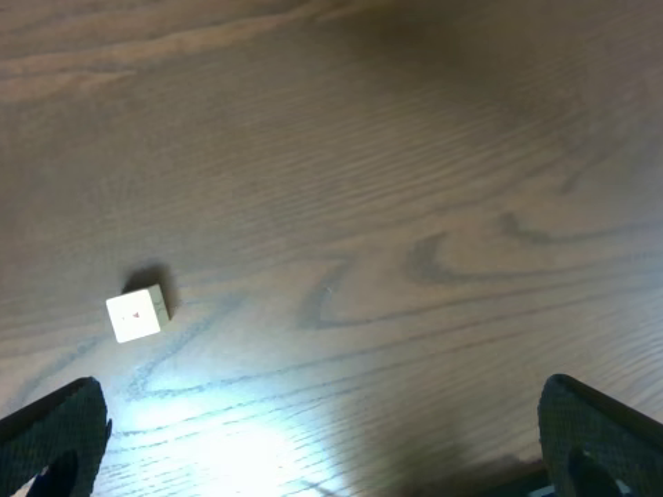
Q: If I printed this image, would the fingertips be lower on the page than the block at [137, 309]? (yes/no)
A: yes
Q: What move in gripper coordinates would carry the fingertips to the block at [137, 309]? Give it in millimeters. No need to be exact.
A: 122 mm left, then 93 mm down, then 185 mm forward
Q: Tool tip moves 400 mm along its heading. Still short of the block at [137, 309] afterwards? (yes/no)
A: no
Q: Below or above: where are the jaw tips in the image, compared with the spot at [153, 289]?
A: below
